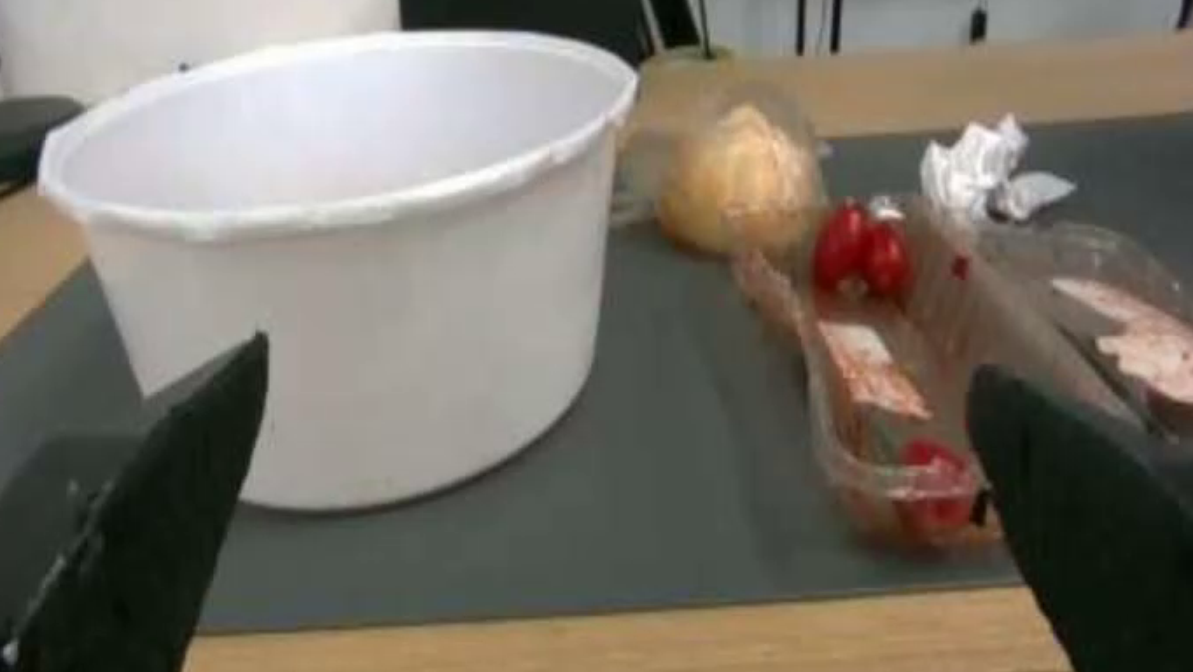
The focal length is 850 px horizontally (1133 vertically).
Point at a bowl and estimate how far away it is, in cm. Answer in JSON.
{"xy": [357, 256], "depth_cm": 24.2}
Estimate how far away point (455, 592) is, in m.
0.262
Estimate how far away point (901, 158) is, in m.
0.552
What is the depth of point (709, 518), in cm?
28.0
